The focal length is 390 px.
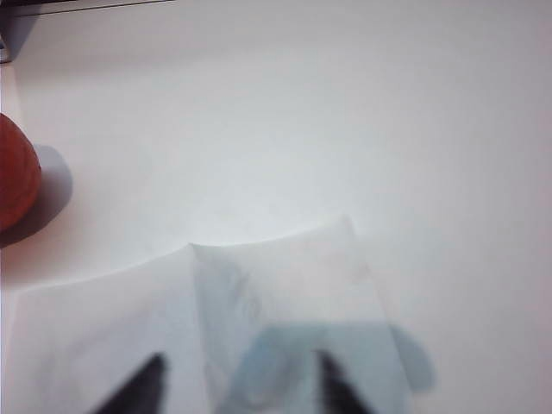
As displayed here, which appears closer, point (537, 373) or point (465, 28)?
point (537, 373)

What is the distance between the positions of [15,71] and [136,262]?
0.204m

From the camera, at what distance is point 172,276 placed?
0.212 metres

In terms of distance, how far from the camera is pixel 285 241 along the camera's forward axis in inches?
8.90

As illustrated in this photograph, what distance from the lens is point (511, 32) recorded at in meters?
0.341

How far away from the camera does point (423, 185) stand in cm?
24.9

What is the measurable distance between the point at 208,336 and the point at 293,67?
215mm

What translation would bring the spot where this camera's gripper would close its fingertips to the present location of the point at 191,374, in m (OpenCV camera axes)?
(-0.033, 0.041, 0.087)

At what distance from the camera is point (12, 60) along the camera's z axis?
31.1 cm

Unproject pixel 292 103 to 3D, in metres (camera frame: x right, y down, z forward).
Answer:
(0.009, -0.075, 0.288)

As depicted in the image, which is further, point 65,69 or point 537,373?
point 65,69

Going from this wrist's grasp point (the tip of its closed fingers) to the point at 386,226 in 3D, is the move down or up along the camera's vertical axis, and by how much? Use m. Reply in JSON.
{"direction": "up", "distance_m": 0.025}

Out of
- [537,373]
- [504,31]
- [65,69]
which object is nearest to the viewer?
[537,373]

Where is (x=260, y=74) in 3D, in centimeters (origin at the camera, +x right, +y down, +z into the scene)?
(-1.6, -10.2, 30.6)

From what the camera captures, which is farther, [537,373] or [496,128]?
[496,128]

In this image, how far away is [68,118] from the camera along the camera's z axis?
27.7cm

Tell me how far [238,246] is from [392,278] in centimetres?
8.7

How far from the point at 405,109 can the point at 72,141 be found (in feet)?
0.768

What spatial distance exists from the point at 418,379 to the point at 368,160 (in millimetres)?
134

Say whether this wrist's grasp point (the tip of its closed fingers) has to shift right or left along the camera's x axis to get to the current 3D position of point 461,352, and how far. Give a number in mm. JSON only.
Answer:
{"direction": "right", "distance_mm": 98}

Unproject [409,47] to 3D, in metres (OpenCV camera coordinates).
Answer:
(0.106, -0.131, 0.326)

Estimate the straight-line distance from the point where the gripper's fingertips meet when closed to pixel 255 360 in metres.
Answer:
0.099

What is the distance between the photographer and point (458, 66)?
1.030ft

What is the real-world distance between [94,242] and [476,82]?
0.293 meters

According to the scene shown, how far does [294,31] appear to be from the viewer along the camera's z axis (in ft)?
1.104

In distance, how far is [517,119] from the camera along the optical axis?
28.3 cm

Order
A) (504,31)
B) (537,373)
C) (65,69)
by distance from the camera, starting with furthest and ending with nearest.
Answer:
1. (504,31)
2. (65,69)
3. (537,373)
